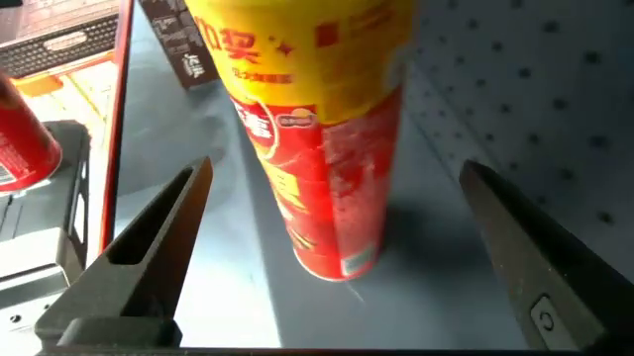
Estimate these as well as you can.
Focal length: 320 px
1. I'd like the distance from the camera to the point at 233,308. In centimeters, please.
Close to 24.7cm.
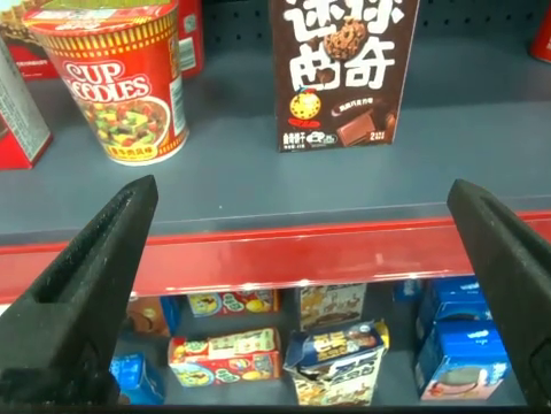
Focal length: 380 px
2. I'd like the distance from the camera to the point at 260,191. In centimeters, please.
Close to 26.1cm.
